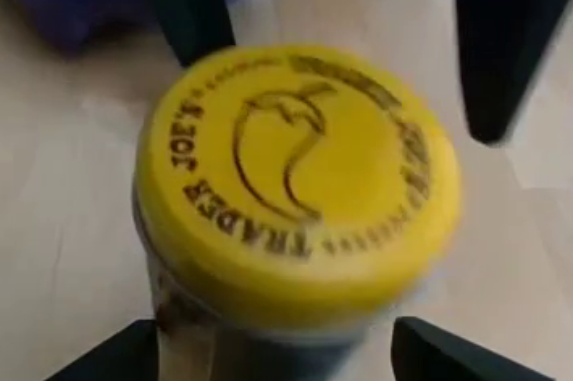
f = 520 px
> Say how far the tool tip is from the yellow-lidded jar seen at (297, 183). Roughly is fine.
5 cm
